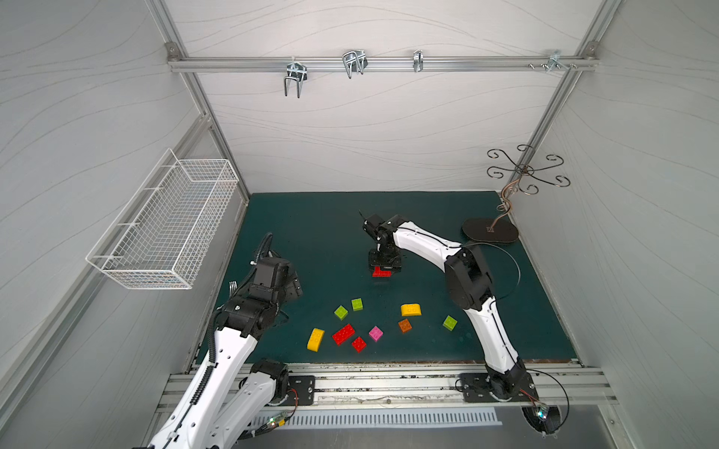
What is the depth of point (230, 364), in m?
0.448
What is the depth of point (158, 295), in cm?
73.5
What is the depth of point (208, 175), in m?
0.814
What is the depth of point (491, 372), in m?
0.677
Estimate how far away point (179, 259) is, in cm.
56.4
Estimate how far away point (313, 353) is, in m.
0.832
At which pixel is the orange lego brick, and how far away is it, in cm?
(405, 325), 85.3 cm
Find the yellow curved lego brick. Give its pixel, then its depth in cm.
(407, 309), 88.7 cm
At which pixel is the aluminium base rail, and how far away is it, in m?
(391, 386), 0.763 m
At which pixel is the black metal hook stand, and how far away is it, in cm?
(480, 229), 110.0 cm
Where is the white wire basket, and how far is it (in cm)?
(162, 235), 69.9 cm
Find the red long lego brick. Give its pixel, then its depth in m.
(342, 336), 0.826 m
